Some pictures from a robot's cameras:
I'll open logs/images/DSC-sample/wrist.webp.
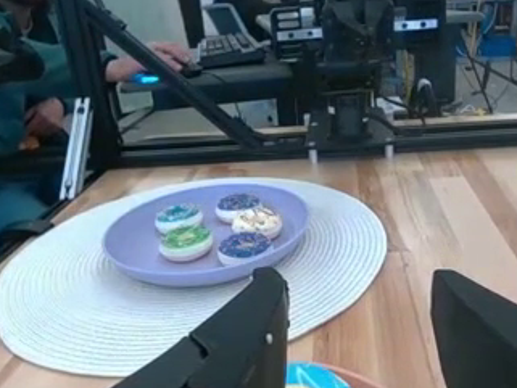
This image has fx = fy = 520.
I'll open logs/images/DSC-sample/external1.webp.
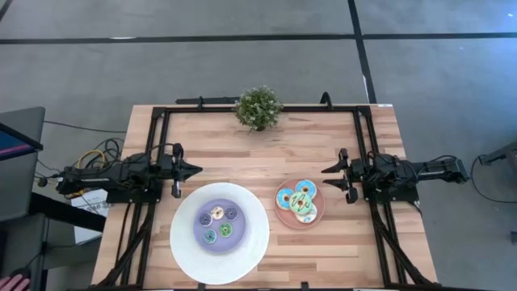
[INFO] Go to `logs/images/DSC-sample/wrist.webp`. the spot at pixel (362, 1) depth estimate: 54.1 centimeters.
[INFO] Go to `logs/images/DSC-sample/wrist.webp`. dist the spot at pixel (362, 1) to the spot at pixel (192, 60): 65.5 centimeters.
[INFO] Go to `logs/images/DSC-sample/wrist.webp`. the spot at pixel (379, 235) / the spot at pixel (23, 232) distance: 38.4 centimeters.
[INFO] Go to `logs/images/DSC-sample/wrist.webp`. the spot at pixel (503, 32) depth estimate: 357.2 centimeters.
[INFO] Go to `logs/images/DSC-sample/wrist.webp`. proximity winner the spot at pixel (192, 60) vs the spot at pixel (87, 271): The spot at pixel (87, 271).
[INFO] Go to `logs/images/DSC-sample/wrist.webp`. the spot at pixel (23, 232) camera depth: 59.7 centimeters.
